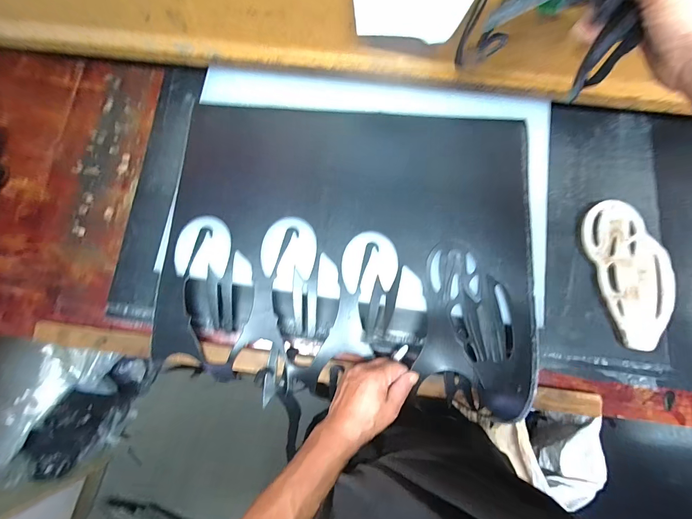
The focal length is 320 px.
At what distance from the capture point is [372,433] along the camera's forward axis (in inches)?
15.41

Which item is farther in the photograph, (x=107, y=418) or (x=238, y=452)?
(x=238, y=452)

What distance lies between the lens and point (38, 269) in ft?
1.677

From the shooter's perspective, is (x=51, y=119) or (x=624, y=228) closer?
(x=624, y=228)

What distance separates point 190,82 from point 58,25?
0.644ft

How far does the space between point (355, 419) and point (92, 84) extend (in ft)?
2.358

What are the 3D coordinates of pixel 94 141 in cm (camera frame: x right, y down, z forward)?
(-44.5, -20.8, 56.3)

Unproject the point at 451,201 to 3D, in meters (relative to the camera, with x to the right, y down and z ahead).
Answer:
(0.167, -0.092, 0.506)

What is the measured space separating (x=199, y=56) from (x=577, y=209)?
2.224ft

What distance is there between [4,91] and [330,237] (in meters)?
0.622

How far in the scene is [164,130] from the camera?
56.9 cm

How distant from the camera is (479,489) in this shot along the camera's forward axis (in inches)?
11.31

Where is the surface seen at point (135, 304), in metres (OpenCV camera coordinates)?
(-0.339, 0.072, 0.511)

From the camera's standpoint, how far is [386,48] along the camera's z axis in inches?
19.13

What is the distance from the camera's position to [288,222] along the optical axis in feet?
1.672

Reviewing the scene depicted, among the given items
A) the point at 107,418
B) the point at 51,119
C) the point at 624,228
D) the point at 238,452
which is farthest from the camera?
the point at 238,452

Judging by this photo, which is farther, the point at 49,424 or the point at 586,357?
the point at 49,424

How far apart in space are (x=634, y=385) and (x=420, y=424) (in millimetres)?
333

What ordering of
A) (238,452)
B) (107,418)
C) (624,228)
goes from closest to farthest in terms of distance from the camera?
(624,228) < (107,418) < (238,452)

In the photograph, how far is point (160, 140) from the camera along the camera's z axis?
56.5cm

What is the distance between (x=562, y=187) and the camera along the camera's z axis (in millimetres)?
540

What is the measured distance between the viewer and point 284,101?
1.778 feet

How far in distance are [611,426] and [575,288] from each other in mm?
881
